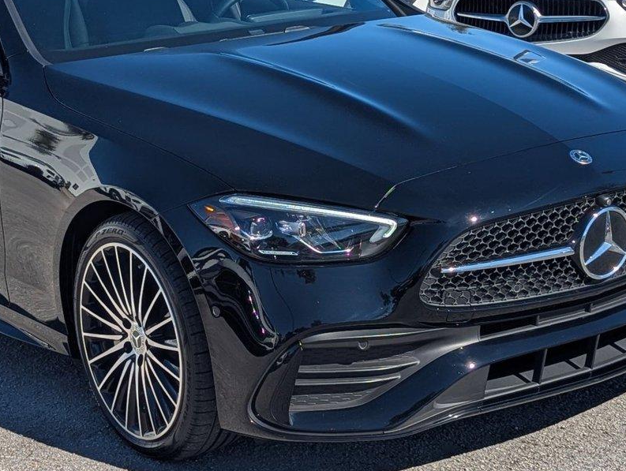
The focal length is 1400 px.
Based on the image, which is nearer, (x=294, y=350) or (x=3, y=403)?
(x=294, y=350)

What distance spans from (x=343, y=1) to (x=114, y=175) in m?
1.64

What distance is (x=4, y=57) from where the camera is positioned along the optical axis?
4.45m

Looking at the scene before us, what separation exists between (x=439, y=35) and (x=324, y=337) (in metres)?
1.68

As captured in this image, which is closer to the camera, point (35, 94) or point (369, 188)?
point (369, 188)

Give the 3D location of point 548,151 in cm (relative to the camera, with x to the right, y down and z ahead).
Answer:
(64, -23, 385)

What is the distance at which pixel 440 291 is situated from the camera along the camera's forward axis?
359cm

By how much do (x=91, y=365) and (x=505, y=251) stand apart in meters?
1.38

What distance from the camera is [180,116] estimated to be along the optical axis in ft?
13.0

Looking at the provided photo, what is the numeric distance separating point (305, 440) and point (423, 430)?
31 centimetres

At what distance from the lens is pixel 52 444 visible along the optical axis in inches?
169

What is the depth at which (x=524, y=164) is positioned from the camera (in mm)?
3779

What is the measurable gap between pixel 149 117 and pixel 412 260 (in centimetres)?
93

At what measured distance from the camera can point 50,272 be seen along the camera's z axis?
4.27 m

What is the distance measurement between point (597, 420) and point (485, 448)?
388mm

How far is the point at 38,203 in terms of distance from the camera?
421 centimetres

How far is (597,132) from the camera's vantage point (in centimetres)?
401

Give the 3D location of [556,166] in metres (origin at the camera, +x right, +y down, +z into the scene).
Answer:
(0.66, -0.19, 3.80)

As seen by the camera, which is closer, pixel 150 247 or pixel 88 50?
pixel 150 247

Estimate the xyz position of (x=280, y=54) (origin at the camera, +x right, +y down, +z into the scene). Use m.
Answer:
(-0.10, -0.58, 4.48)

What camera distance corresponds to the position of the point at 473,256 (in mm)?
3630
